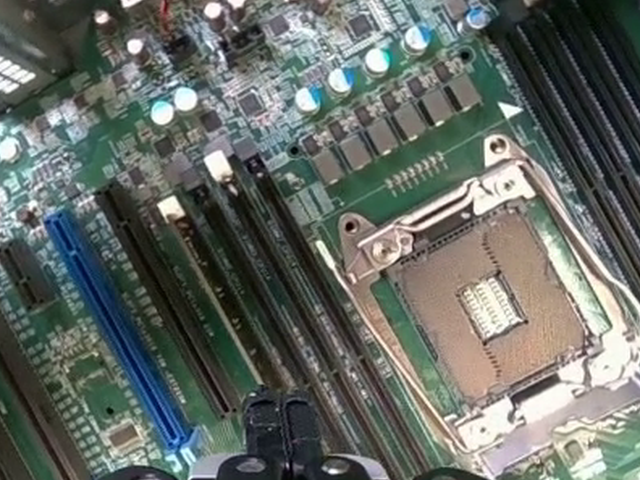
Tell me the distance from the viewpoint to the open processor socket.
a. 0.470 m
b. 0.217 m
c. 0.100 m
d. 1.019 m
b. 0.217 m
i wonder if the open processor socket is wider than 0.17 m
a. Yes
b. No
b. No
